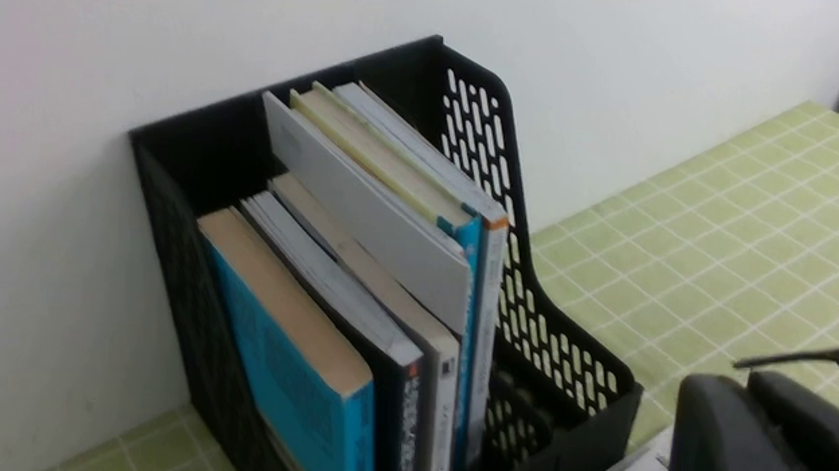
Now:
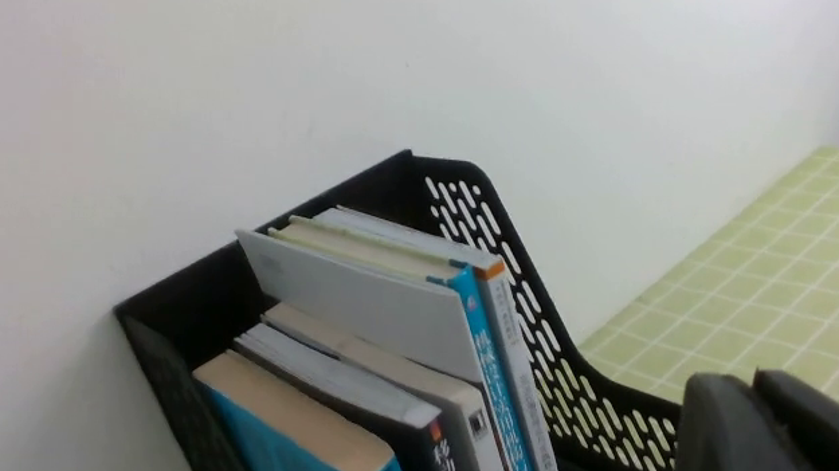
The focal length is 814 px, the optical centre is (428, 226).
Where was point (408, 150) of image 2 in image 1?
[440, 37]
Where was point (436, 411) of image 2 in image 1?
[418, 353]
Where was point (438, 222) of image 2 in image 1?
[446, 112]
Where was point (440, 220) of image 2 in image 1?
[449, 112]
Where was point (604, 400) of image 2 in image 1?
[540, 316]
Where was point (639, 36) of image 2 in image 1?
out of view
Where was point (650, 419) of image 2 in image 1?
[573, 346]
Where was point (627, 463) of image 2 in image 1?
[539, 367]
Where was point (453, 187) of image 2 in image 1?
[472, 89]
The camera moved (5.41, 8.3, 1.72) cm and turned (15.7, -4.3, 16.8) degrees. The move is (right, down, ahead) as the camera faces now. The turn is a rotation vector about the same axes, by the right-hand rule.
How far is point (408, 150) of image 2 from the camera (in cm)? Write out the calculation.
In image 1: (440, 37)
Lens distortion: small
Corrected for the turn = (440, 37) rotated by (-15.7, 4.3, -16.8) degrees = (478, 256)
Disparity in y = 256 - 150 = 106 px
Pixels from centre = 256 - 226 = 30 px
Depth = (focal length × move down - pixels from centre × move ahead) / disparity = (814 × 8.3 - 30 × 1.72) / 106 = (6756.2 - 51.6) / 106 = 6704.6 / 106 = 63.3 cm
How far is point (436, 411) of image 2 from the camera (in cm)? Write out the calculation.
In image 1: (418, 353)
Lens distortion: small
Corrected for the turn = (418, 353) rotated by (-15.7, 4.3, -16.8) degrees = (556, 583)
Disparity in y = 583 - 411 = 172 px
Pixels from centre = 583 - 226 = 357 px
Depth = (focal length × move down - pixels from centre × move ahead) / disparity = (814 × 8.3 - 357 × 1.72) / 172 = (6756.2 - 614.04) / 172 = 6142.16 / 172 = 35.7 cm
